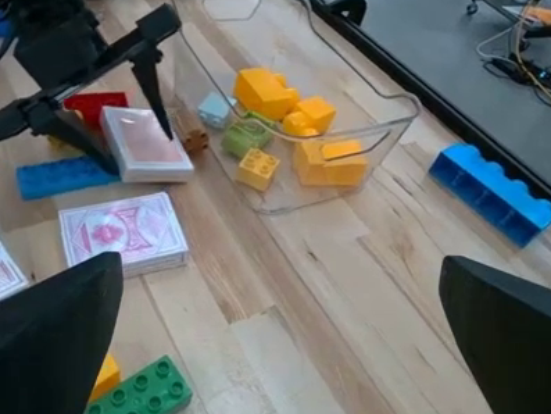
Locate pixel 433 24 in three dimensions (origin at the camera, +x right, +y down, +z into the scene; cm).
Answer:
(107.8, -125.4, 314.3)

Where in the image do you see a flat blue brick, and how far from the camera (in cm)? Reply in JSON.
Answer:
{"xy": [61, 175], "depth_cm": 38.9}

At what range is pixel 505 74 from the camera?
2869mm

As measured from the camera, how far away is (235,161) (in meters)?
0.44

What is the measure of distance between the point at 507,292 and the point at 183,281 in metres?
0.30

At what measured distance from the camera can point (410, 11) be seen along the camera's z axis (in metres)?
3.19

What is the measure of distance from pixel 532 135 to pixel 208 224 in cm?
249.9

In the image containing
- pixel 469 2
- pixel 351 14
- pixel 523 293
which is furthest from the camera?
pixel 469 2

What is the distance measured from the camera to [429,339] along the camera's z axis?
387 mm

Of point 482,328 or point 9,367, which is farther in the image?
point 482,328

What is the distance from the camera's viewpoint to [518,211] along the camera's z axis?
479 mm

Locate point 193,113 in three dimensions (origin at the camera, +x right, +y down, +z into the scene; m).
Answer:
(-0.092, -0.105, 0.499)

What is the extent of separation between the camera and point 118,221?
1.199ft

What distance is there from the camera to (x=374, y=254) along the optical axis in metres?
0.43

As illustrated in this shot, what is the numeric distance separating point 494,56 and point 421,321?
305.4cm

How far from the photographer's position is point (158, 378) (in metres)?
0.29

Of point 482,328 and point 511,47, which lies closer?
point 482,328

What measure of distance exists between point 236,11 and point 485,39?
9.752 ft
